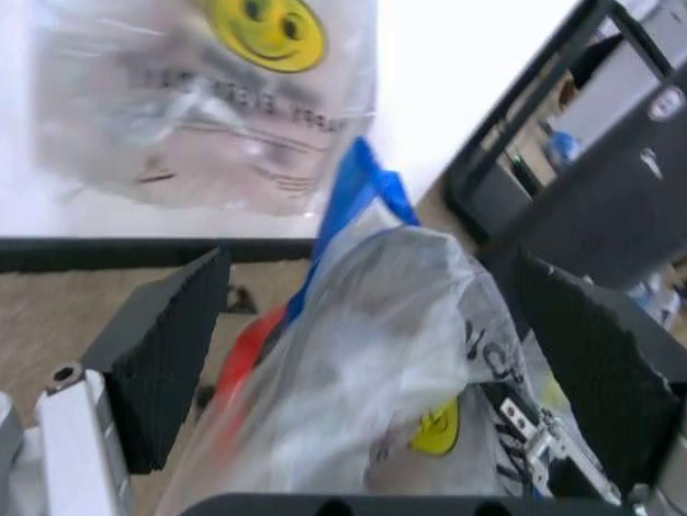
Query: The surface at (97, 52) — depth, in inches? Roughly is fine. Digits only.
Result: 10
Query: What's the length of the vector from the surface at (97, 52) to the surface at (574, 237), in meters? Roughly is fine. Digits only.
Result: 0.76
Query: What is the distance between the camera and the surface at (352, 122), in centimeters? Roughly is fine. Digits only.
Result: 42
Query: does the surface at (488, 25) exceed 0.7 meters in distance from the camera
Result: nope
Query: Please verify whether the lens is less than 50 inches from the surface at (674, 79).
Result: yep
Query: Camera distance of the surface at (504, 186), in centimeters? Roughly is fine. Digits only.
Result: 140
